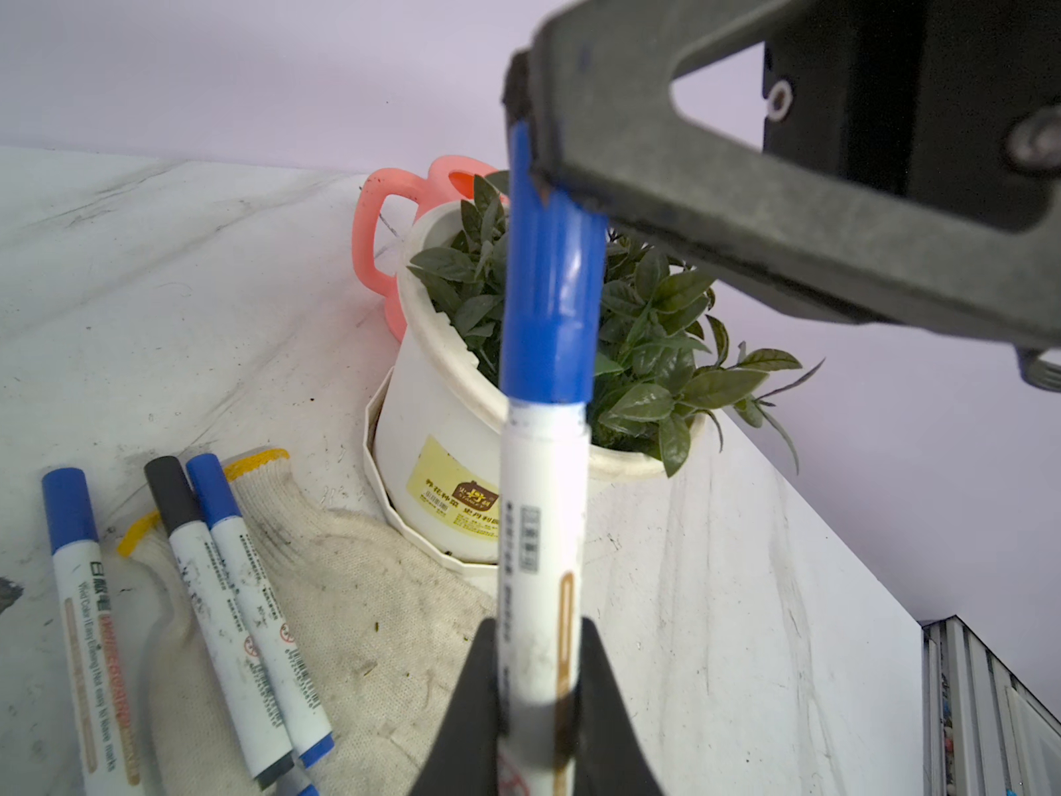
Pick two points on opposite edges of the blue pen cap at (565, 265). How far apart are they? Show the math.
Actual size ≈ 1.3 cm
Edge pixels: (506, 262), (604, 267)
Size in pixels = √((604 − 506)² + (267 − 262)²) = 98 px
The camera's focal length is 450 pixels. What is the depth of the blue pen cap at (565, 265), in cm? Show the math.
Distance from the camera = focal length × actual size / size in pixels = 450 × 1.3 / 98 = 6.0 cm
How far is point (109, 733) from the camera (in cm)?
15.7
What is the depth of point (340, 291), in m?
0.354
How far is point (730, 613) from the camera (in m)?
0.355
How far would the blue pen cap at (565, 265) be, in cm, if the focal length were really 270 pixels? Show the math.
Distance from the camera = focal length × actual size / size in pixels = 270 × 1.3 / 98 = 3.6 cm
